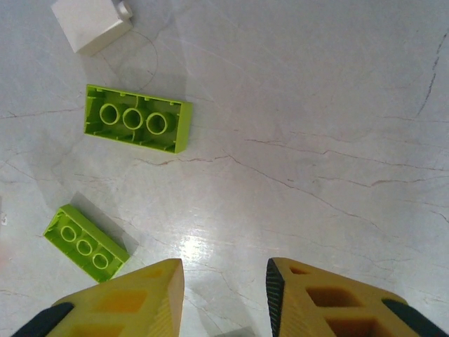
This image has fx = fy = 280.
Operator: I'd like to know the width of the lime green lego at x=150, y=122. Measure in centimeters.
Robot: It's about 3.1 cm across.
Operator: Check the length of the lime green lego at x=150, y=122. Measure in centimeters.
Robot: Somewhere around 6.6 cm.
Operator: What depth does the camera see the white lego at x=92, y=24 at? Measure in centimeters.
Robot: Around 16.8 cm.
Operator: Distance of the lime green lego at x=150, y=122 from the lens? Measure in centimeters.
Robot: I'd estimate 16.9 cm.
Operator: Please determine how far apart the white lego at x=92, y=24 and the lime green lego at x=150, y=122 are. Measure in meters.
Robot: Approximately 0.070 m.
